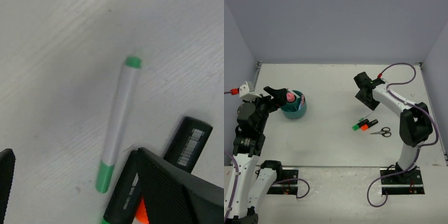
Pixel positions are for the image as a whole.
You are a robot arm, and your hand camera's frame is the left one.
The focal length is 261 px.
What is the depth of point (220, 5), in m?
0.185
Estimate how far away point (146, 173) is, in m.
0.131
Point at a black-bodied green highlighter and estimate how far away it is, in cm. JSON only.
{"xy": [120, 210], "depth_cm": 23.4}
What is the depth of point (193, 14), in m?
0.189
